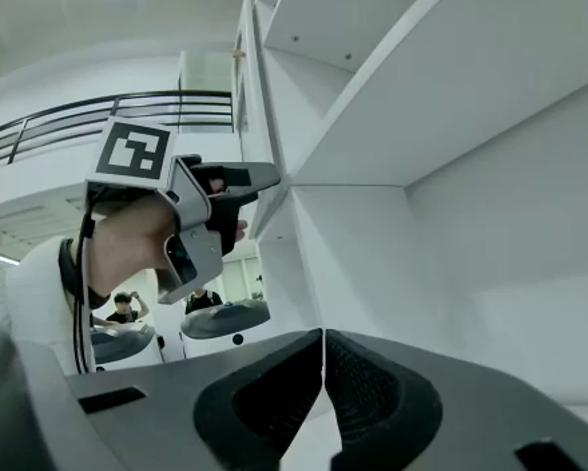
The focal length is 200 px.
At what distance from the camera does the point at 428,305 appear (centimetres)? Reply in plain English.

The camera is separated from the point at 428,305 by 28.8 centimetres.

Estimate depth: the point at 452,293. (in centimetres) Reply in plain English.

Looking through the camera, the point at 452,293 is about 27.7 centimetres away.

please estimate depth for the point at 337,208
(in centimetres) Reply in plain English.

Measured from the camera, the point at 337,208 is 26.9 centimetres away.

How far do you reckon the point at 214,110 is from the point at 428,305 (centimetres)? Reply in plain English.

As the crow flies, the point at 214,110 to the point at 428,305 is 311.3 centimetres.

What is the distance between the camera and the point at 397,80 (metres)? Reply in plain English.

The z-distance from the camera to the point at 397,80 is 0.111 metres.

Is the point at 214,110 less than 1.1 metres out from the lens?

no

